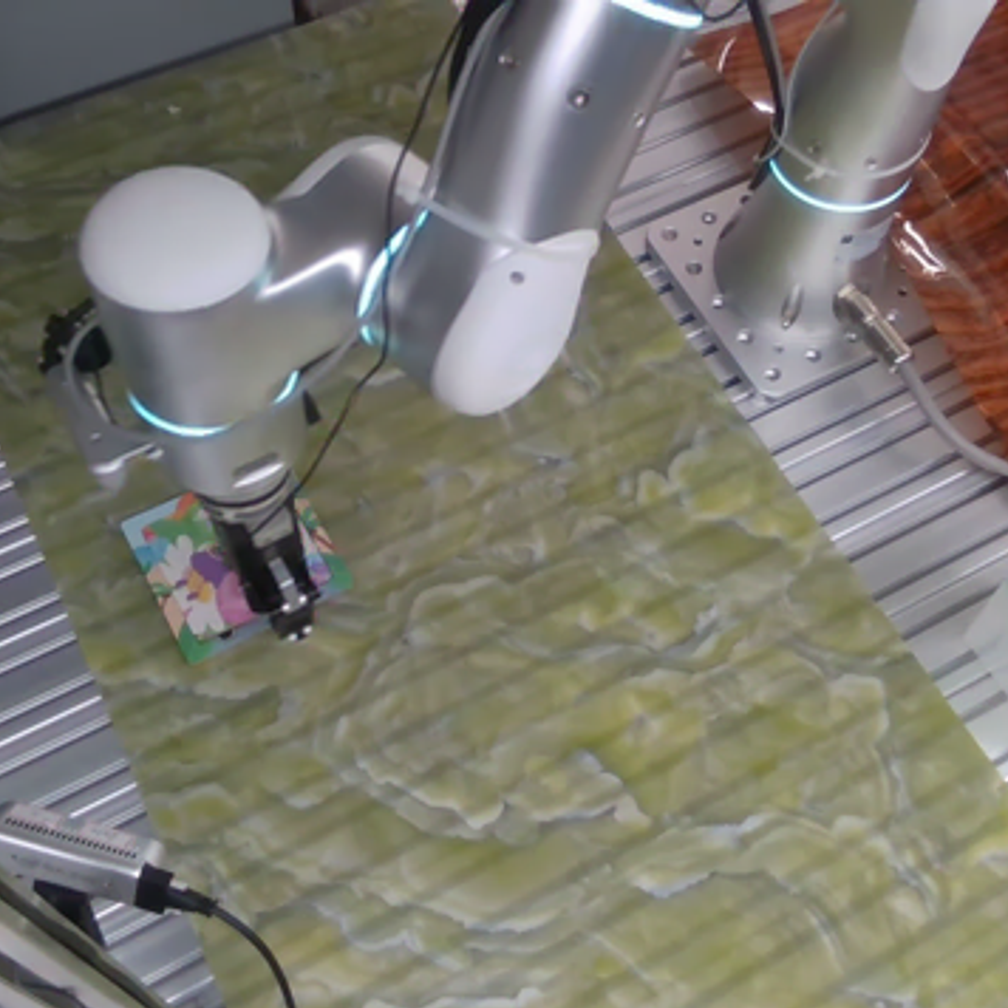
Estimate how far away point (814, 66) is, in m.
1.005
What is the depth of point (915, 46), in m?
0.921
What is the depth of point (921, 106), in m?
0.990
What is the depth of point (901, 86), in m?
0.964
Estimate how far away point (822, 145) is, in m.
1.036
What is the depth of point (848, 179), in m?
1.054
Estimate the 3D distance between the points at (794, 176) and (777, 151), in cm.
2.9
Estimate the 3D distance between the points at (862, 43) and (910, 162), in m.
0.138
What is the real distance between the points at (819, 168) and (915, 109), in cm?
9.2
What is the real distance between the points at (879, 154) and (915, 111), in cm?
4.5
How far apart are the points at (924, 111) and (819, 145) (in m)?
0.082
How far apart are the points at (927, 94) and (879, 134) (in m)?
0.045
